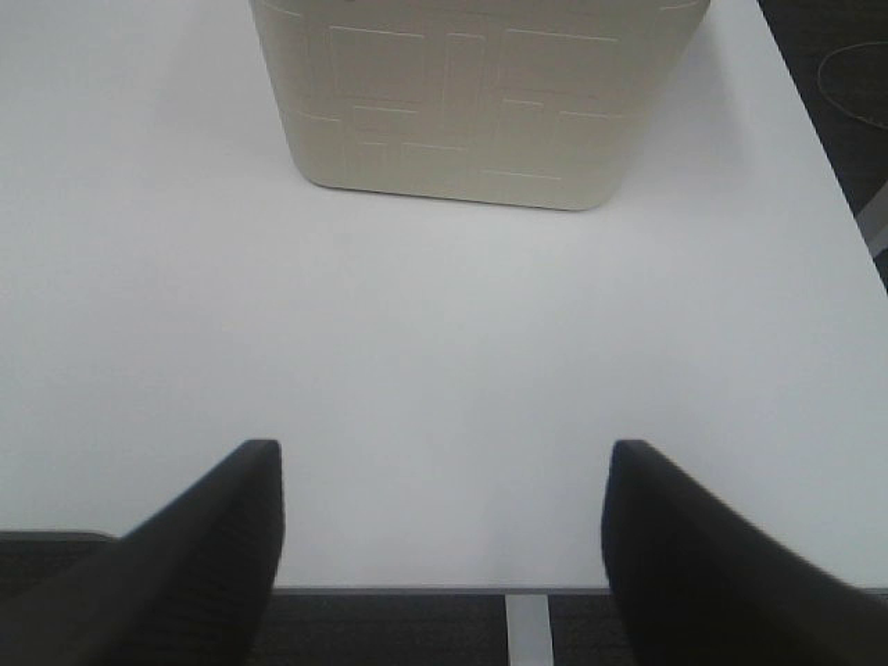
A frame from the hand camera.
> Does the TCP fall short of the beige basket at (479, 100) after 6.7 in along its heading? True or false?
true
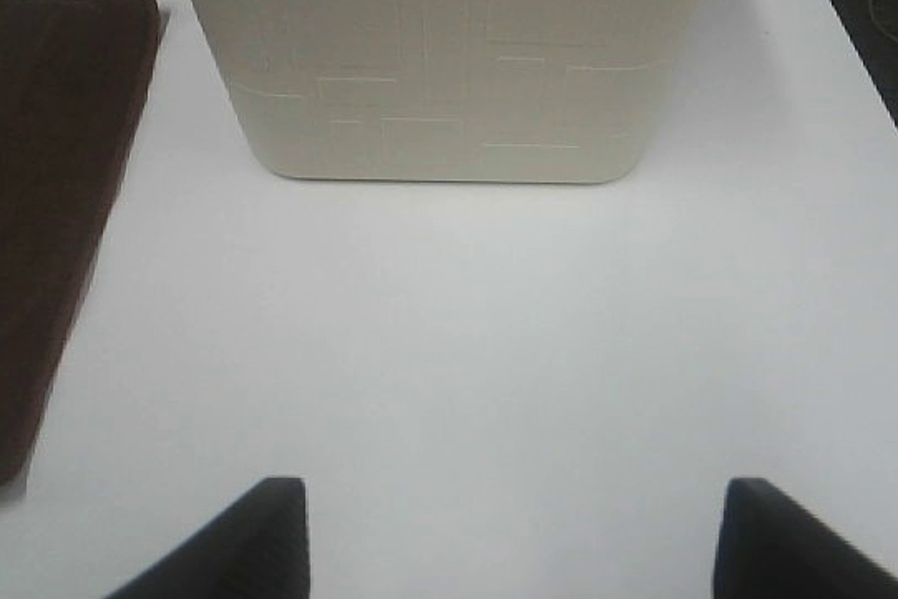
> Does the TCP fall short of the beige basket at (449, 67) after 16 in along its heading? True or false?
false
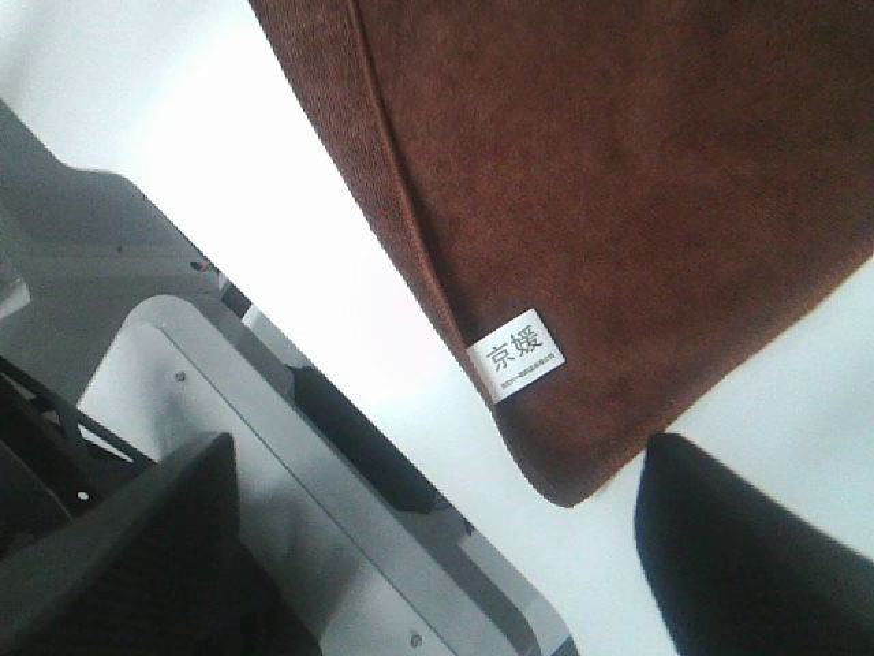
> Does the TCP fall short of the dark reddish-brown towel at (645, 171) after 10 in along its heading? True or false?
false
